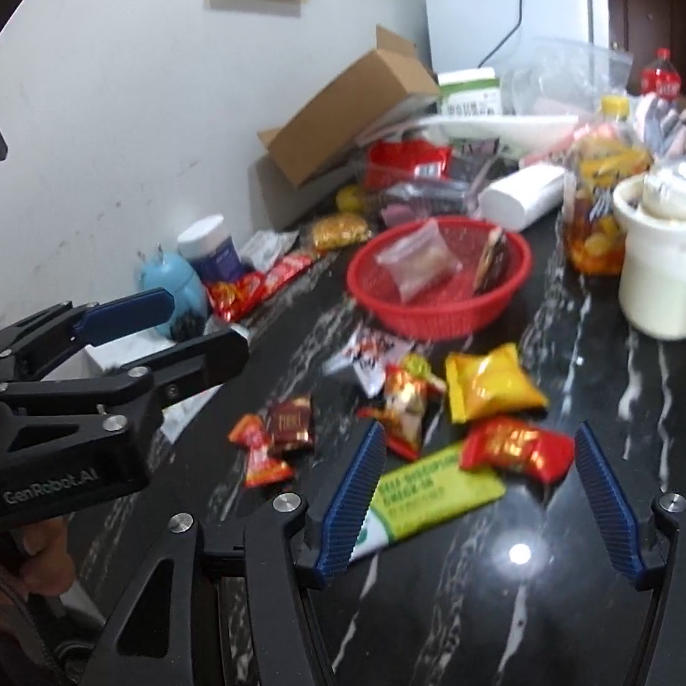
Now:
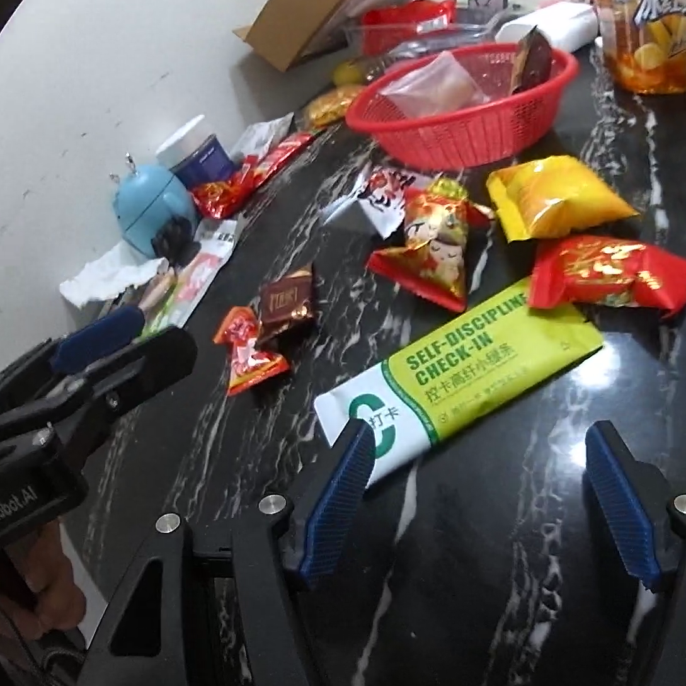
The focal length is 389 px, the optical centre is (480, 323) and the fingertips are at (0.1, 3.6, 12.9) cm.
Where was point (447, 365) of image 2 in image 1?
[403, 495]
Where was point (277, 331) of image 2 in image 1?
[284, 447]
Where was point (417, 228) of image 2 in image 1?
[393, 401]
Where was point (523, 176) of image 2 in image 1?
[470, 369]
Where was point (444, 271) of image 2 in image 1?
[407, 432]
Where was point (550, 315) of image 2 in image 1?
[472, 472]
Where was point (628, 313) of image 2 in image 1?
[523, 476]
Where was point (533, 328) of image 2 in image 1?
[460, 479]
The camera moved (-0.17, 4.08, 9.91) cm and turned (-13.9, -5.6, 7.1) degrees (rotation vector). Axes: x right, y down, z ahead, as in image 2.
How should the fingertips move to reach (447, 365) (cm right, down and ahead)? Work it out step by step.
In image 1: (403, 495)
Lens distortion: too large to triangulate
Depth: about 16.6 cm
Right of the camera = (x - centre x) * depth / focal length = (447 - 480) * 16.6 / 389 = -1.4 cm
Down from the camera = (y - centre y) * depth / focal length = (365 - 323) * 16.6 / 389 = 1.8 cm
From the fingertips = (right, down, depth) - fingertips = (-1.4, 1.8, 16.6) - (0.1, 3.6, 12.9) = (-1.5, -1.8, 3.7) cm
Would the fingertips close on that exact spot? no
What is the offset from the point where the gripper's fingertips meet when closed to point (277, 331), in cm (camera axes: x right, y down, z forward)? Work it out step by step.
In image 1: (284, 447)
Lens distortion: too large to triangulate
Depth: about 20.2 cm
Right of the camera: about -11.7 cm
Down from the camera: about 0.5 cm
From the fingertips = (right, down, depth) - fingertips = (-11.7, 0.5, 20.2) - (0.1, 3.6, 12.9) = (-11.8, -3.1, 7.3) cm
Would the fingertips close on that exact spot? no
